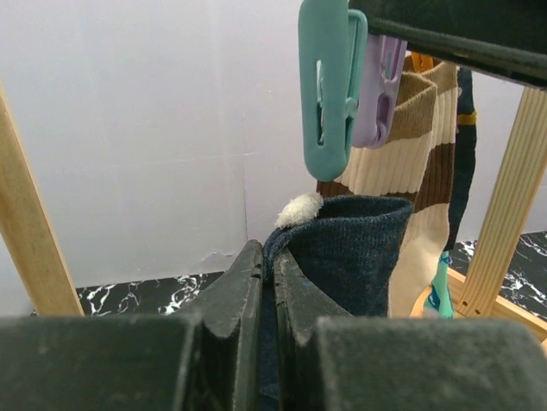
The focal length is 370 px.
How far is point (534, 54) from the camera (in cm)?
11.2
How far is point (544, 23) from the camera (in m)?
0.11
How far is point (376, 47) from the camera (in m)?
0.14
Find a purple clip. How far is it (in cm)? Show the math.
Location: (386, 47)
Opposite edges: (371, 148), (387, 36)
Apparent size = √((387 − 371)² + (148 − 36)²) = 113 px
True size ≈ 4.3 cm
Depth = focal length × true size ÷ apparent size = 370 × 4.3 ÷ 113 = 14.1 cm
